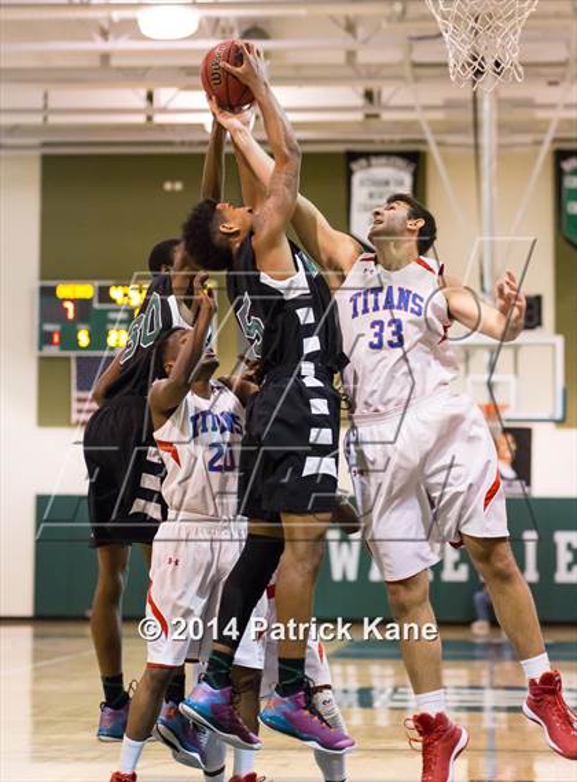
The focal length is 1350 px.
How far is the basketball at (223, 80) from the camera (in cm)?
558.6
